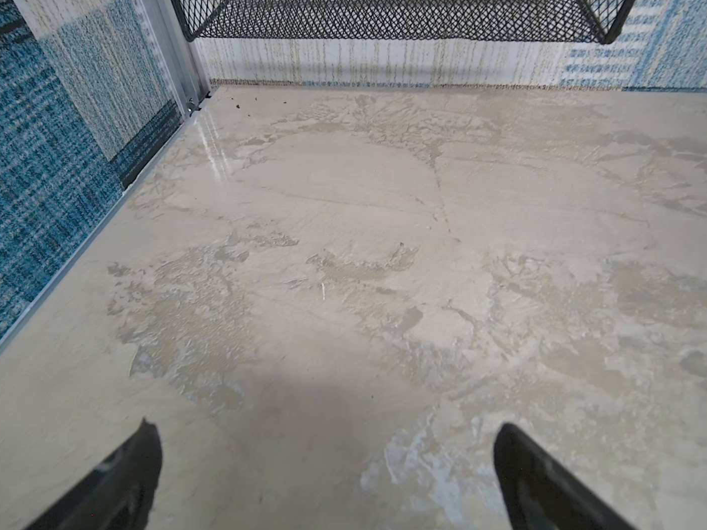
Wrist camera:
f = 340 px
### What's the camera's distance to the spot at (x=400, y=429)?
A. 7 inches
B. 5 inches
A

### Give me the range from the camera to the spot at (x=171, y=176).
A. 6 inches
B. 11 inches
B

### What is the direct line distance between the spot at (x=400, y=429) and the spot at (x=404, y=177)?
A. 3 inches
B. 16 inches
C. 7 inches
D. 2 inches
C

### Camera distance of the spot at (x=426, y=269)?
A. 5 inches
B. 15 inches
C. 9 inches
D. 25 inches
C

